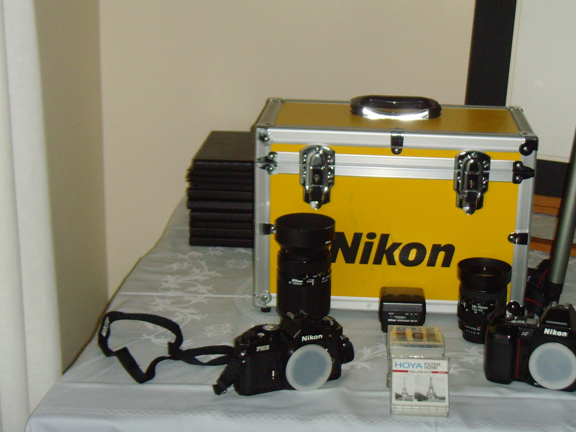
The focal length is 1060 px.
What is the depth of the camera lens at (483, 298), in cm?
146.5
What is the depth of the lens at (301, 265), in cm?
145.2
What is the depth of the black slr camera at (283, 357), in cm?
130.8
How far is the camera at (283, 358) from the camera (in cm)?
130.8
